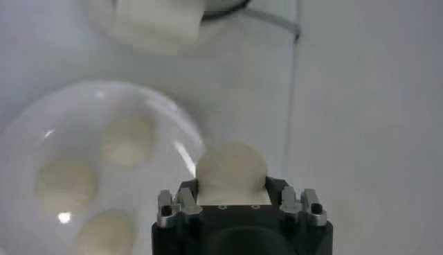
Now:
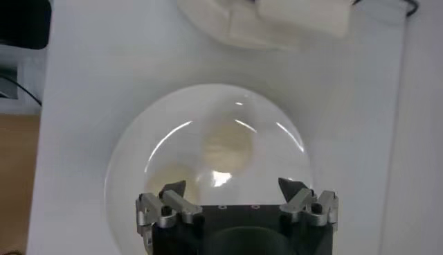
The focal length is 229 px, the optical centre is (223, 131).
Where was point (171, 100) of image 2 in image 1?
[64, 92]
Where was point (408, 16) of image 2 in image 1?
[296, 39]
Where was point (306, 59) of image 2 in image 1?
[207, 66]
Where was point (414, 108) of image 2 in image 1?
[302, 113]
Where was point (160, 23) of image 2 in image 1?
[58, 19]
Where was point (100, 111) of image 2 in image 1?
out of view
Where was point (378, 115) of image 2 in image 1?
[272, 117]
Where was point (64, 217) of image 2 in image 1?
out of view
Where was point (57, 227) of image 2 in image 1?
out of view
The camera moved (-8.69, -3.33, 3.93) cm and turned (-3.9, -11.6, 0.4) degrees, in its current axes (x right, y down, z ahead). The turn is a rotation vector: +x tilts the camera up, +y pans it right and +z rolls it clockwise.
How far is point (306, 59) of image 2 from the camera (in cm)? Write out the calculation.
Same point in image 1: (207, 66)
Lens distortion: small
Corrected for the turn = (207, 66) rotated by (3.9, 11.6, -0.4) degrees = (253, 48)
Shift in x = 253 - 306 = -53 px
Pixels from centre = 253 - 223 = 30 px
Depth = (focal length × move right - pixels from centre × move ahead) / shift = (229 × (-8.69) - 30 × 3.93) / (-53) = (-1990.01 - 117.9) / (-53) = -2107.91 / (-53) = 39.8 cm
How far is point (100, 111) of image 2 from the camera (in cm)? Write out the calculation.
Same point in image 1: out of view, so can't triangulate
Depth ≈ 32.3 cm
